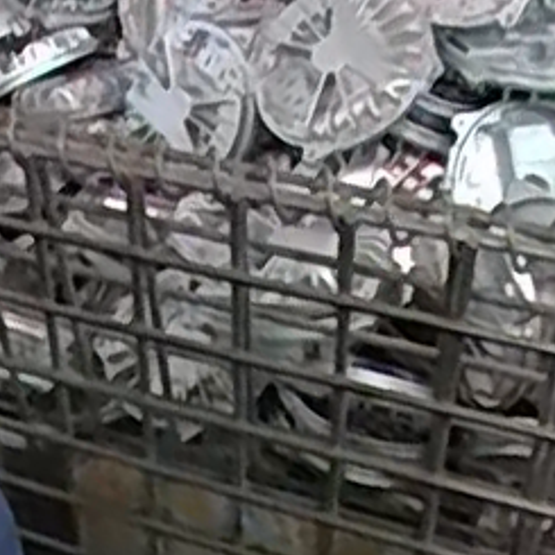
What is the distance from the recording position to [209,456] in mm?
761

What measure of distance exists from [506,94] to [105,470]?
0.308m

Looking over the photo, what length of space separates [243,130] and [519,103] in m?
0.169

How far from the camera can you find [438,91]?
2.403 feet

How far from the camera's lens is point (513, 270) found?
2.121 ft

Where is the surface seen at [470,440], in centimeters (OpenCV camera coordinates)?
(9.9, 8.4, 66.5)

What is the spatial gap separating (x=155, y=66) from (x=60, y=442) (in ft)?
0.895

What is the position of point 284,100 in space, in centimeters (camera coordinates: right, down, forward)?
(0.4, -10.7, 76.3)

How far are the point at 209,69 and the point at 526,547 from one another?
0.353 metres

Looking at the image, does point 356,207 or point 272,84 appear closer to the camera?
point 356,207

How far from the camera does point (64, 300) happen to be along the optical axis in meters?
0.639

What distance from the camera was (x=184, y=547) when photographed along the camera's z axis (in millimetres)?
715

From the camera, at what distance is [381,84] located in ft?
2.368

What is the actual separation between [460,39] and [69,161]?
279mm

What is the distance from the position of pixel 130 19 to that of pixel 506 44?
0.327m

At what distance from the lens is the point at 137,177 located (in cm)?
56.1

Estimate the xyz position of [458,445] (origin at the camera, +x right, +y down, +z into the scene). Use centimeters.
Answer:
(9.5, 8.8, 67.5)

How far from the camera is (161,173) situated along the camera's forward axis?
56.2 centimetres

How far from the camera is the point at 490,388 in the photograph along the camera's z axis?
25.78 inches
